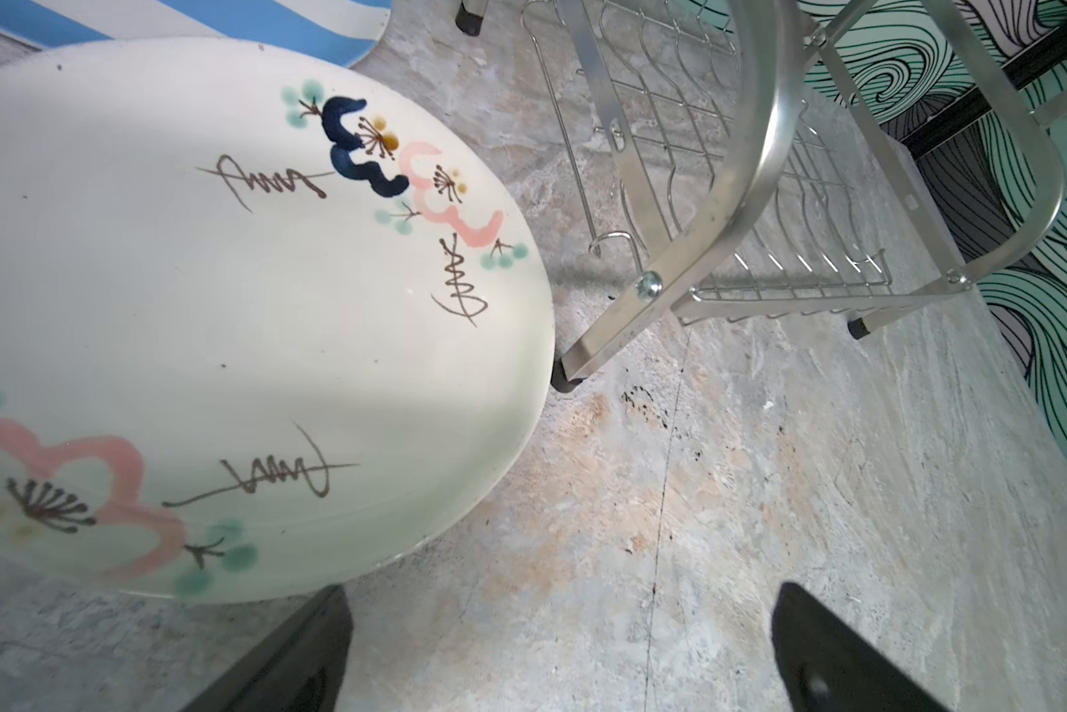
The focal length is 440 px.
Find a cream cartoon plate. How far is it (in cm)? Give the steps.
Position in the image: (251, 303)
Edge pixels: (249, 42), (249, 599)
Size in the image = 599 - 42 = 557 px
True size ≈ 19.3 cm
Distance = focal length × true size / size in the image = 440 × 19.3 / 557 = 15.2 cm
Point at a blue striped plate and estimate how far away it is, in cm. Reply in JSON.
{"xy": [307, 2], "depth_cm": 22.3}
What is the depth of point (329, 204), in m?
0.186
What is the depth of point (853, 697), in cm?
6.9
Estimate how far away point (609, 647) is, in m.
0.182
